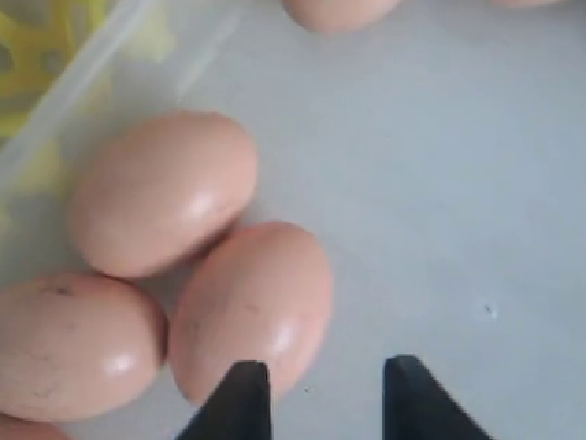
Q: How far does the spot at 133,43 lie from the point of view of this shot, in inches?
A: Roughly 8.9 in.
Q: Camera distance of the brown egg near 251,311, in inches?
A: Roughly 6.9 in.
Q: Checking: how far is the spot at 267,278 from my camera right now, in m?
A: Roughly 0.177 m.
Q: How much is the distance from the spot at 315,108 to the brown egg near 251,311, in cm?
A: Roughly 8.0 cm.
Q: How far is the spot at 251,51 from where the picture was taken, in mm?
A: Roughly 225 mm.
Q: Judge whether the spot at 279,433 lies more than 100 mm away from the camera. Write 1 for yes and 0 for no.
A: 1
